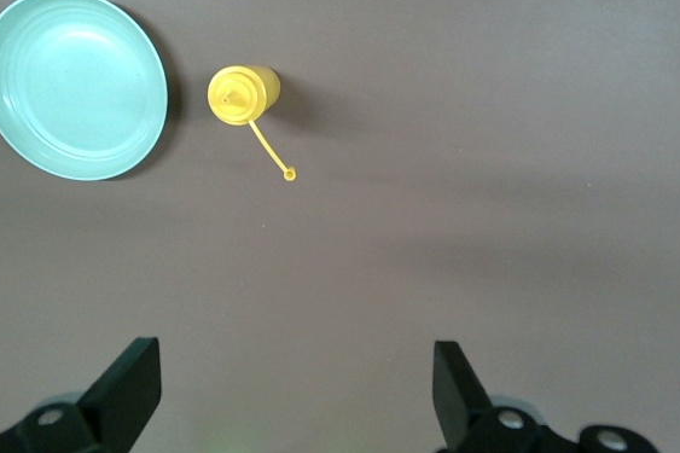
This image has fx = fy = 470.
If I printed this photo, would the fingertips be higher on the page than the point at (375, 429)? Yep.
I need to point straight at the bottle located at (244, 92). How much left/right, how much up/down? Left by 6 centimeters; up by 10 centimeters.
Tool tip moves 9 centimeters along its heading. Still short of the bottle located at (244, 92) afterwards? Yep.
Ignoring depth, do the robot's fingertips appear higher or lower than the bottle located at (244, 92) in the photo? Lower.
